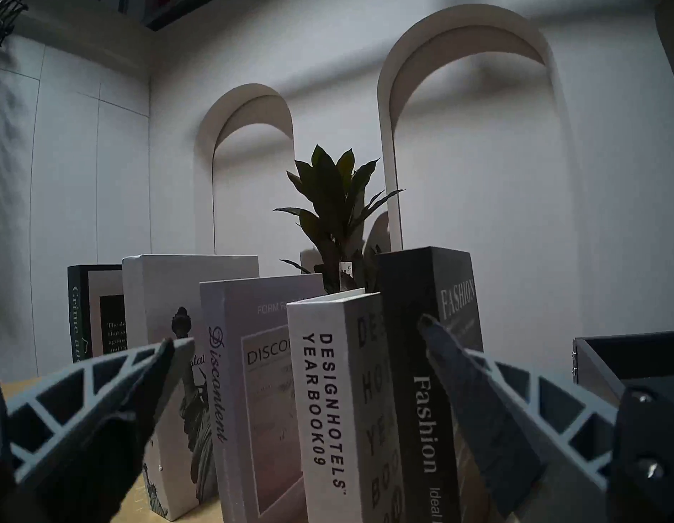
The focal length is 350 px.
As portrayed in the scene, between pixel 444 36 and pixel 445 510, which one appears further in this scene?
pixel 444 36

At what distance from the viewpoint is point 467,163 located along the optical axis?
5.434 ft

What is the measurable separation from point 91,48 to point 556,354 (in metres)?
3.16

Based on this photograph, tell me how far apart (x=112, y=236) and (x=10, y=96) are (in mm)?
1012

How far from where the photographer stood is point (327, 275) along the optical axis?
1.57m

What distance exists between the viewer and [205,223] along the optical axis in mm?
2264

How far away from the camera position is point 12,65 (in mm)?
1448

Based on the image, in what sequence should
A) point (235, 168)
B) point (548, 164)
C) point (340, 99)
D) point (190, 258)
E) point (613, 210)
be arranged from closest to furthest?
point (190, 258), point (613, 210), point (548, 164), point (340, 99), point (235, 168)

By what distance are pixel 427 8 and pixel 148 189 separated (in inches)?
81.95

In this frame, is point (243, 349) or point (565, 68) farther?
point (565, 68)

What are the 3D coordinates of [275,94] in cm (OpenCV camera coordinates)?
(-36.4, -100.9, 200.5)

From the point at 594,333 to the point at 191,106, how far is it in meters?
2.56

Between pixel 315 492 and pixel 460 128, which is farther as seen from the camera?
pixel 460 128

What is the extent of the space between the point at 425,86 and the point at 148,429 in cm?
197.9

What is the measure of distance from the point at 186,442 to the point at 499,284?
5.087ft

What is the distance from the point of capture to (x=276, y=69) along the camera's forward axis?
1.91 meters

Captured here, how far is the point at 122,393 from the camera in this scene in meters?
0.07

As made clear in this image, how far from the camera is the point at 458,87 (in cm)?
166.9

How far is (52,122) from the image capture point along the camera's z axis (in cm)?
170.1

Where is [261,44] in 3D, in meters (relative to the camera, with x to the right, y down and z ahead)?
(-0.447, -1.316, 1.955)

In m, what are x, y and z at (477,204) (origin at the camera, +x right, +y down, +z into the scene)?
(0.666, -0.264, 1.637)

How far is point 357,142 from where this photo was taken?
1.69m

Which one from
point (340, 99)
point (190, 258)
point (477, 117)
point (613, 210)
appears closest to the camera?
point (190, 258)
